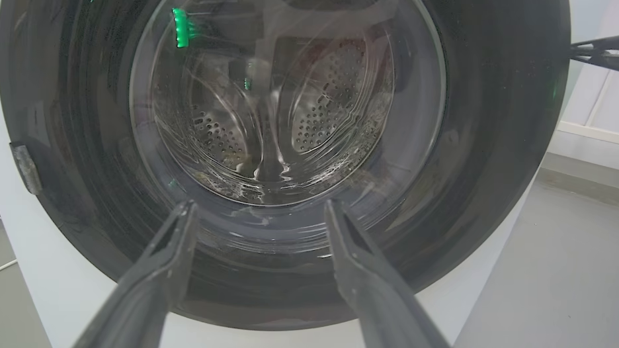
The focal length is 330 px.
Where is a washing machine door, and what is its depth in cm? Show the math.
Location: (65, 128)
Edge pixels: (11, 146), (546, 146)
Span in the image = 546 - 11 = 535 px
Real span ≈ 49.2 cm
Depth = focal length × real span / span in the image = 330 × 49.2 / 535 = 30.3 cm
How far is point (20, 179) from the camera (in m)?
0.321
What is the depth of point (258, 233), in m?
0.397
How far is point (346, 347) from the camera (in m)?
0.496
